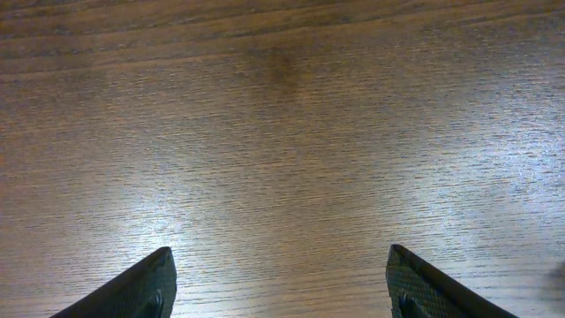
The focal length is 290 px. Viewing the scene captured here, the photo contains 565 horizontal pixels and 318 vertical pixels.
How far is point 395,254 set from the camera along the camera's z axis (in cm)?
8.9

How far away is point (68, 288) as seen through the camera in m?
0.19

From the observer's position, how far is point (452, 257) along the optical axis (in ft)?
0.53

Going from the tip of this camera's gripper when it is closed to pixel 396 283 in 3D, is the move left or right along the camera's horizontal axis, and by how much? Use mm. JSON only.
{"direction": "right", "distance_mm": 36}

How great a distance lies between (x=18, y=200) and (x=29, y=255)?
4.6cm

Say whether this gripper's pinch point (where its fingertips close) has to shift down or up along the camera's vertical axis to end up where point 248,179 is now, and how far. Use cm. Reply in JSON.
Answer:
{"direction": "up", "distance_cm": 2.4}

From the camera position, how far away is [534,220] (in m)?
0.15

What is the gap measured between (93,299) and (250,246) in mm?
108

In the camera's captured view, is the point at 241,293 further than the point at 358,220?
Yes

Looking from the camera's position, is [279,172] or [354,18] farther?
[279,172]

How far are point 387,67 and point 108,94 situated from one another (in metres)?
0.12

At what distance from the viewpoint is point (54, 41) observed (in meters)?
0.12

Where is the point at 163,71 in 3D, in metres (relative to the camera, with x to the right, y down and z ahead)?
(-0.050, -0.037, 0.120)

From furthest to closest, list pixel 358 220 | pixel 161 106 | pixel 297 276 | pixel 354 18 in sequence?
pixel 297 276, pixel 358 220, pixel 161 106, pixel 354 18

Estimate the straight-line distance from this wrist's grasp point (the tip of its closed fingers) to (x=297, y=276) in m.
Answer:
0.09

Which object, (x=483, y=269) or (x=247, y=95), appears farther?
(x=483, y=269)

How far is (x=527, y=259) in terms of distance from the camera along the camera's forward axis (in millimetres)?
160

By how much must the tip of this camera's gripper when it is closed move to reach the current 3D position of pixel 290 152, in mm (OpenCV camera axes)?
(4, -37, 40)

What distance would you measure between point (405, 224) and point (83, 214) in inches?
7.02

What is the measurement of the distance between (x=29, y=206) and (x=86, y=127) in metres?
0.07

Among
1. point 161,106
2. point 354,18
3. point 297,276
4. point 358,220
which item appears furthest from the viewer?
point 297,276

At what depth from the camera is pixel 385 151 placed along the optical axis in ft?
0.43

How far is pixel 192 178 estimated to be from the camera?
145 mm

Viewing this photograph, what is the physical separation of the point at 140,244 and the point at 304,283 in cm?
10.2

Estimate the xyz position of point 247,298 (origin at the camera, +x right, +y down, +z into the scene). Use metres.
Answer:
(-0.024, 0.091, 0.188)

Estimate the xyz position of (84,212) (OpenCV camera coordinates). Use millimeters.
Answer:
(-112, 29, 159)

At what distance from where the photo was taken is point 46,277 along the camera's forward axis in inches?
7.43
